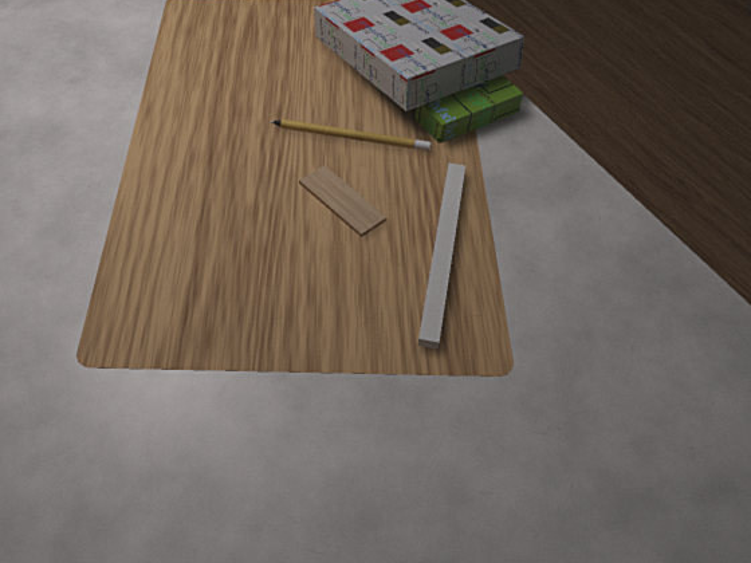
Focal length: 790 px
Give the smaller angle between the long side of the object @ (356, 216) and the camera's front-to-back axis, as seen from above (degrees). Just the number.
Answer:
48
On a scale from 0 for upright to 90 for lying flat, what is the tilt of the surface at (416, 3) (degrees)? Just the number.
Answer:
82
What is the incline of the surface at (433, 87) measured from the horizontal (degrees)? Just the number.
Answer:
82
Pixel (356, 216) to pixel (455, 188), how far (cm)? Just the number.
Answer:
9
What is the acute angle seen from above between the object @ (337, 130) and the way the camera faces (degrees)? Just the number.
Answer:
85
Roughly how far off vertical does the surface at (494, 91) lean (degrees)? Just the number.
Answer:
90
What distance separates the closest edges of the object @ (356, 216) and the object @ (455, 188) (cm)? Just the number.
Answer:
4
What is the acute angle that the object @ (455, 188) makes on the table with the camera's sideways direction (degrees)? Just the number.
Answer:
80
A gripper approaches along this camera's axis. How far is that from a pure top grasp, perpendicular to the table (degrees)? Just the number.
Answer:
38
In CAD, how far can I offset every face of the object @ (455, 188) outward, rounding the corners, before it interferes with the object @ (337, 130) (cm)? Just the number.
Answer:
3
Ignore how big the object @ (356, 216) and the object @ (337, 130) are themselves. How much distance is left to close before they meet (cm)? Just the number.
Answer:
4
